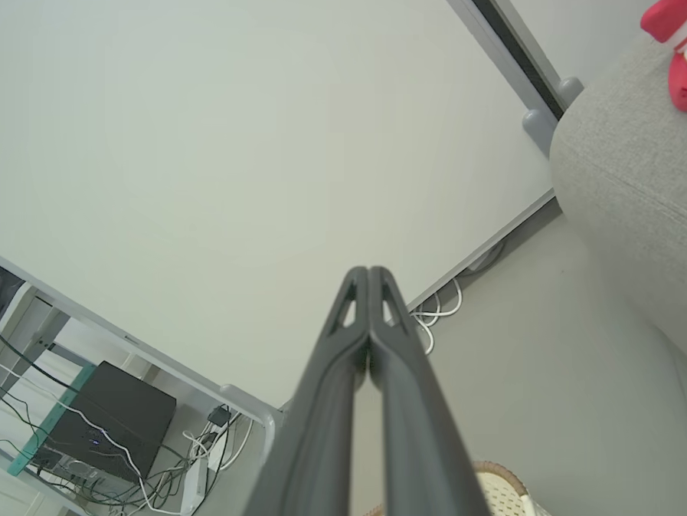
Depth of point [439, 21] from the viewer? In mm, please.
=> It's 592 millimeters away.
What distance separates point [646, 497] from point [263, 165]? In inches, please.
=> 29.5 inches
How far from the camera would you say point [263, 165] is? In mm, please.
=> It's roughly 717 millimeters from the lens.
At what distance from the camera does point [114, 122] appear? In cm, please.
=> About 68.2 centimeters from the camera.
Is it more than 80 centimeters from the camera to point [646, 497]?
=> No
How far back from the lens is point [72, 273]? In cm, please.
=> It's 84.0 centimeters away.
